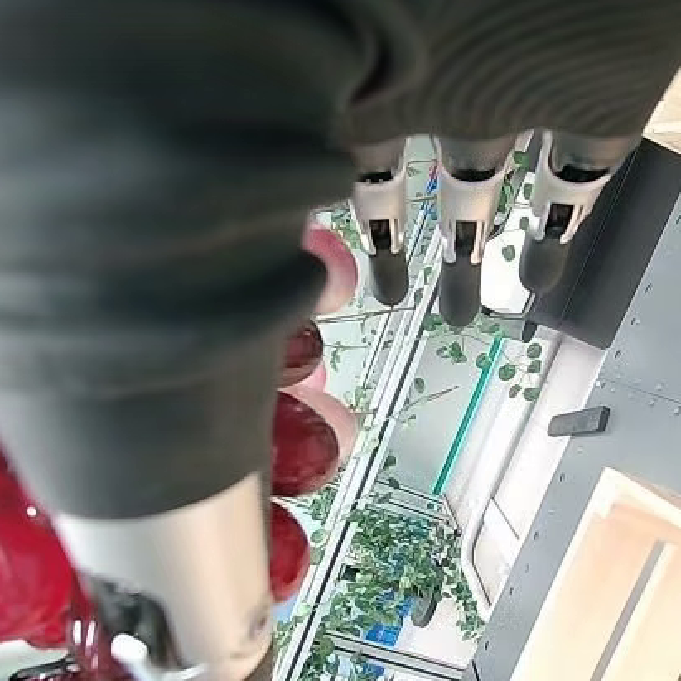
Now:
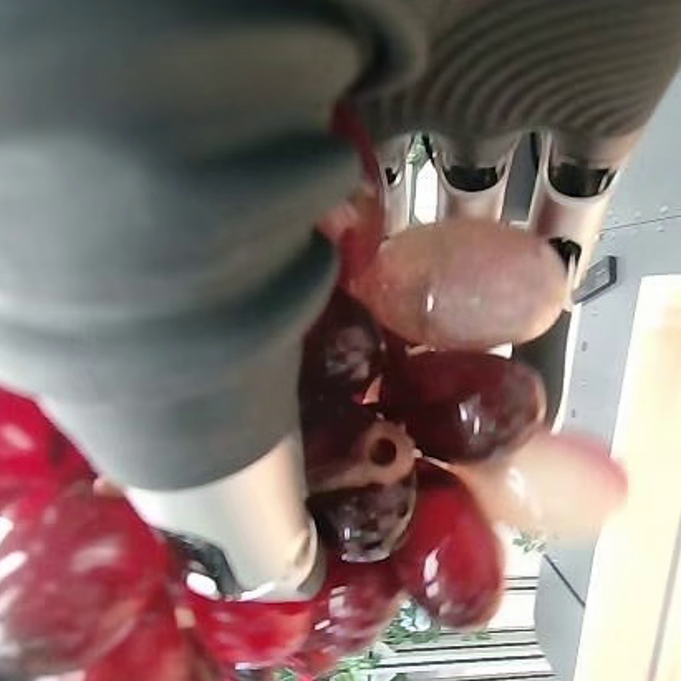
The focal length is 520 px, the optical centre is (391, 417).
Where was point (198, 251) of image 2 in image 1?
on the gripper
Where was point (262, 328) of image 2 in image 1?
on the gripper
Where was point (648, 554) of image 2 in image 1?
out of view
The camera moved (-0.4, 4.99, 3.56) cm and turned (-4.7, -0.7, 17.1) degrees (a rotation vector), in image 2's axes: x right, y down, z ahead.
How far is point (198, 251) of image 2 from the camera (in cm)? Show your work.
In image 1: it moves with the camera, so can't triangulate
Estimated depth ≈ 5.0 cm
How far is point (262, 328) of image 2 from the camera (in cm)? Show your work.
In image 1: it moves with the camera, so can't triangulate
Estimated depth ≈ 5.9 cm
